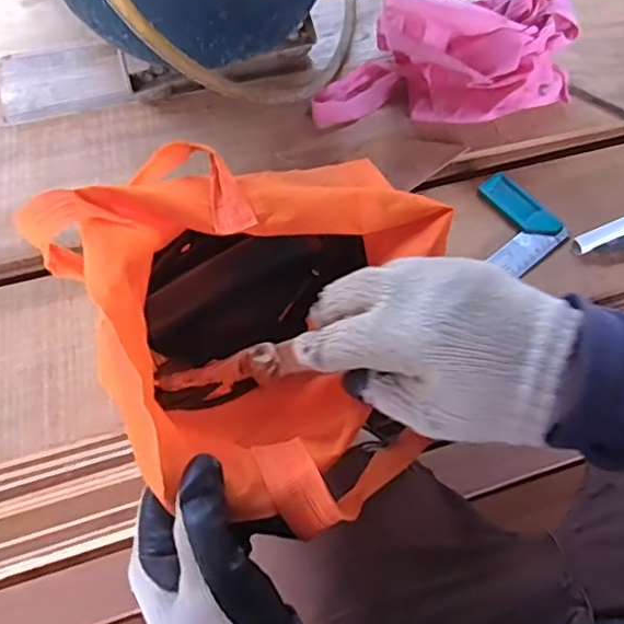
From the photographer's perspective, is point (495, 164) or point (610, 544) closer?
point (610, 544)

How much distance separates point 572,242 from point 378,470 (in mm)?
357

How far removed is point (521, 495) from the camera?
73.6 cm

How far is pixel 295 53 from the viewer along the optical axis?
0.787 m

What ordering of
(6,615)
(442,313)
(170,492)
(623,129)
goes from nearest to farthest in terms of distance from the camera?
(442,313)
(170,492)
(623,129)
(6,615)

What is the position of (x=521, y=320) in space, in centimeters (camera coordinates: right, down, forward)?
(10.8, 0.4, 30.5)

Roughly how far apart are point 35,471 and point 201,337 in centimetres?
21.1

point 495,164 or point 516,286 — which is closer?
point 516,286

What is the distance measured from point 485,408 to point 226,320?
0.267 m

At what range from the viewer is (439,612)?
0.461 metres

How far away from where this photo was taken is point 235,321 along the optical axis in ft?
1.700

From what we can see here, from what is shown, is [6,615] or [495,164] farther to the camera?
[6,615]

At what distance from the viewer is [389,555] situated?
1.573 feet

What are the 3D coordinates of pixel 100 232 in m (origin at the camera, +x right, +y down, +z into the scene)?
(-0.120, -0.048, 0.373)

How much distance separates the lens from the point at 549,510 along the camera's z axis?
2.364 feet

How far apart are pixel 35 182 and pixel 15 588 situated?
47.6 centimetres

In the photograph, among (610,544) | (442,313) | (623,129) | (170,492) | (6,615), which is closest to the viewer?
(442,313)

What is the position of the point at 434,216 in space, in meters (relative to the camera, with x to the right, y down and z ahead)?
(0.088, -0.069, 0.423)

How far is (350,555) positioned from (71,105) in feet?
2.105

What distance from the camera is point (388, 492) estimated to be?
0.509 meters

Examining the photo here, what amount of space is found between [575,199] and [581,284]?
0.124 m

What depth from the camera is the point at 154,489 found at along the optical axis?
344 millimetres

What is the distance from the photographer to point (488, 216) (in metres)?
0.673
